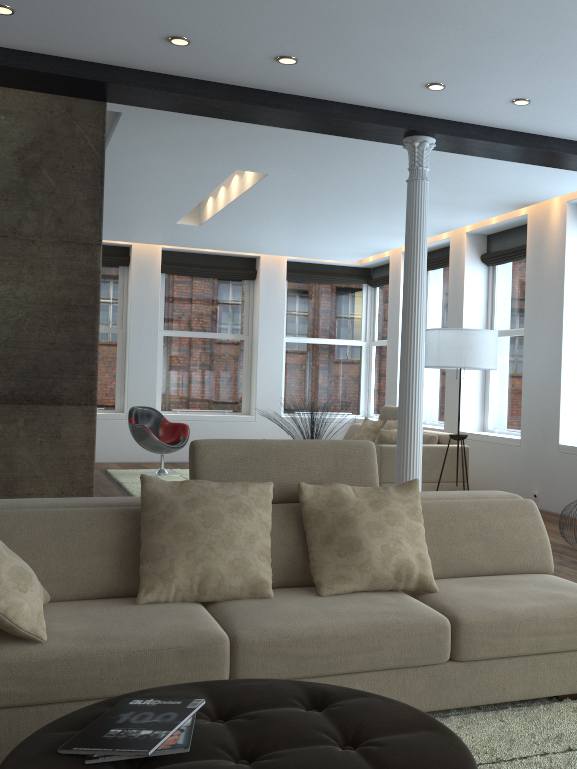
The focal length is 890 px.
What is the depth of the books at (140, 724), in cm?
205.6
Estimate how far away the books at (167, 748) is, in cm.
205.1
